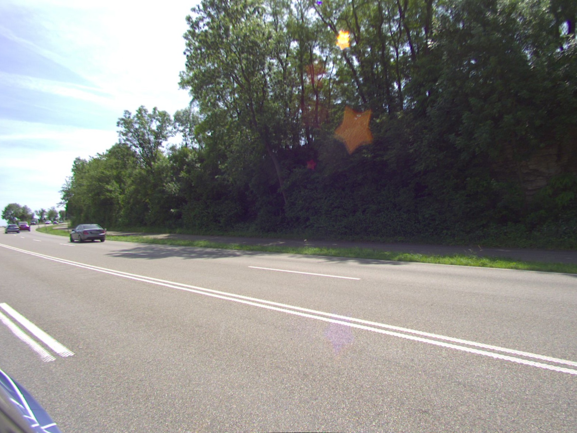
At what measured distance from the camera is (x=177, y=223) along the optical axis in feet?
136

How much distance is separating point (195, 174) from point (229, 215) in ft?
24.8

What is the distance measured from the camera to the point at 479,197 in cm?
1827

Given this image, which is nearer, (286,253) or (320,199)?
(286,253)

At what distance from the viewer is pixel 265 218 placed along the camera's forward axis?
2950cm

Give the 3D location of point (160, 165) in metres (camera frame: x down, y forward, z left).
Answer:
(-6.01, 44.00, 15.33)

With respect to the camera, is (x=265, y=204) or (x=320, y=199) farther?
(x=265, y=204)

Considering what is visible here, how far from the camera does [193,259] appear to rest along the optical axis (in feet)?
49.3

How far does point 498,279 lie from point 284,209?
20.9m

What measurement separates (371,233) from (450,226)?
4.75m

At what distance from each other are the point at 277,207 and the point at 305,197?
709 cm

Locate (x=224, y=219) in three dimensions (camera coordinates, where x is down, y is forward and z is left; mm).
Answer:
(280, 33182, 5797)

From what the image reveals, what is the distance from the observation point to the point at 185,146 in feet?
163

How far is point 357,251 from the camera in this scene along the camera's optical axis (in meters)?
16.1

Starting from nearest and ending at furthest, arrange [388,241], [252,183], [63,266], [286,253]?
[63,266]
[286,253]
[388,241]
[252,183]

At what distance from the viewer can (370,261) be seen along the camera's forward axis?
482 inches

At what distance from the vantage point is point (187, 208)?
41620 millimetres

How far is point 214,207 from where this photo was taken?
35.2 m

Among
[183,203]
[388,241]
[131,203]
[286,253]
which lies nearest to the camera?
[286,253]

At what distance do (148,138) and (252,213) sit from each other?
2120 centimetres

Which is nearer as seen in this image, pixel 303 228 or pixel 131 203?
pixel 303 228

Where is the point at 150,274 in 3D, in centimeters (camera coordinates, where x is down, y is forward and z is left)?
(163, 1069, 400)

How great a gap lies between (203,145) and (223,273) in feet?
121
